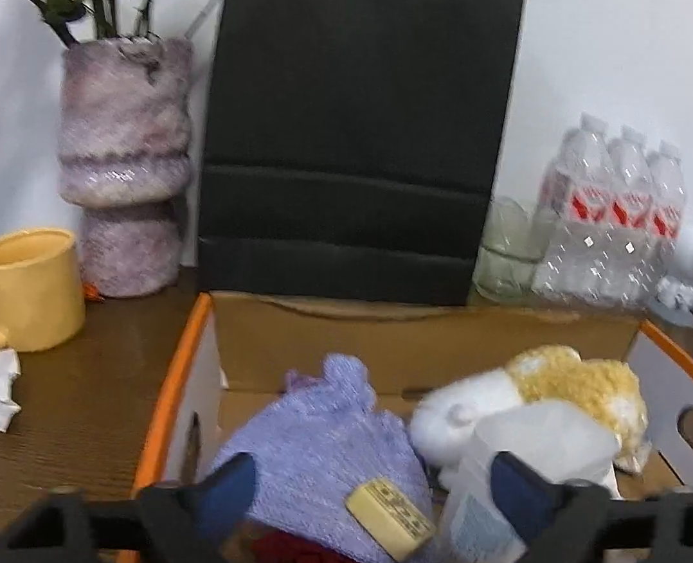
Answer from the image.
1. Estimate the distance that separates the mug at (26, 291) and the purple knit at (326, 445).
27.6 cm.
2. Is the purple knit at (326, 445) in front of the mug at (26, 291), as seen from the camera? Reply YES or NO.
YES.
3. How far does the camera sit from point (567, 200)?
49.3 cm.
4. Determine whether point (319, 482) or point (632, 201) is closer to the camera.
Point (319, 482).
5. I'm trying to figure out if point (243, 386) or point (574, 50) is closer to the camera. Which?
Point (243, 386).
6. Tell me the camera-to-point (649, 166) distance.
51.6 cm.
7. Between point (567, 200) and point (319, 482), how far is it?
44.4 cm.
